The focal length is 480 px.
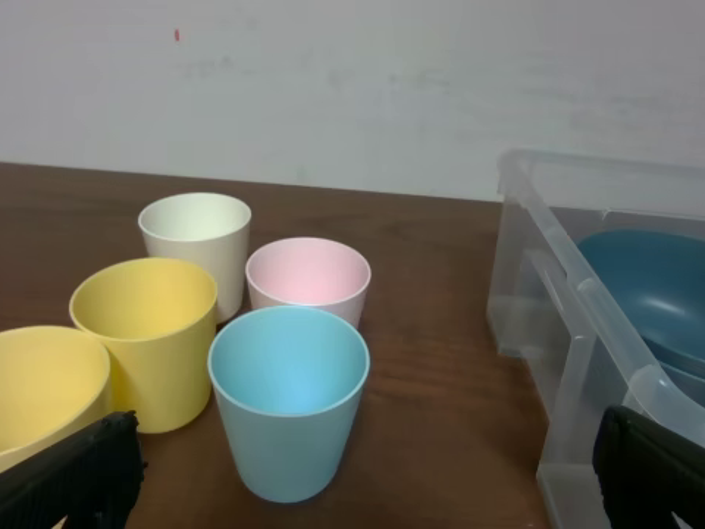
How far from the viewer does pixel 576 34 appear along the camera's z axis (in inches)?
19.65

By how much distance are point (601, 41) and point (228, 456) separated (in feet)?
1.759

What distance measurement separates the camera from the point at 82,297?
28.1cm

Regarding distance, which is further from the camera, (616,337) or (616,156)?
(616,156)

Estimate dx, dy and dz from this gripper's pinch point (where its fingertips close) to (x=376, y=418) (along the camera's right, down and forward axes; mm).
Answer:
(15, 65, 212)

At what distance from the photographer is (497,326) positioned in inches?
14.70

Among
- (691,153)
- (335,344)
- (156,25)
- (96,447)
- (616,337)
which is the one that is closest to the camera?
(96,447)

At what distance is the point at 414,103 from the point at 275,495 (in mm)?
437

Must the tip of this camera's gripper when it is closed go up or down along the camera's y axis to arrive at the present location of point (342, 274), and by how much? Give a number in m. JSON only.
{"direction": "up", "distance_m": 0.027}

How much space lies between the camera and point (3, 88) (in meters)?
0.557

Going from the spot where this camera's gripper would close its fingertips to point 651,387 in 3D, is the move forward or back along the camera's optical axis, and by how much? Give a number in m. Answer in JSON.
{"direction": "forward", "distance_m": 0.071}

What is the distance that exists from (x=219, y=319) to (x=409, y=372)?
151mm

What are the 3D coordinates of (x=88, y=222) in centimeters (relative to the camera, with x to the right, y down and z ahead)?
(-27.1, -4.3, 49.2)

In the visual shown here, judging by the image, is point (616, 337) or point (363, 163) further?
point (363, 163)

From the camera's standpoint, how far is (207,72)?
539 millimetres

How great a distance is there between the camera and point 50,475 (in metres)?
0.070

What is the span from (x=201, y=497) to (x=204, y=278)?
0.125 m

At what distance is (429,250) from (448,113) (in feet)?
0.556

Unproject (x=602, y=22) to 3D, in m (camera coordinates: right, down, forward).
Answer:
(0.263, -0.253, 0.492)

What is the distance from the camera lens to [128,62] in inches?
21.12

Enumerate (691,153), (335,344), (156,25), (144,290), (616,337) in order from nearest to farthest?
(616,337) < (335,344) < (144,290) < (156,25) < (691,153)

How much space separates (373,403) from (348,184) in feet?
1.127

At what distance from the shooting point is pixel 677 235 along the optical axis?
0.365 metres

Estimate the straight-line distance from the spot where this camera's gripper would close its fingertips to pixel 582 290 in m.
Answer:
0.169

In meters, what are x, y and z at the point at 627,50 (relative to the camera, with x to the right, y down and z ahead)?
(0.297, -0.231, 0.506)

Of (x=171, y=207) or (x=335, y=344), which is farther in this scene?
(x=171, y=207)

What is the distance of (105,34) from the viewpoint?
522 mm
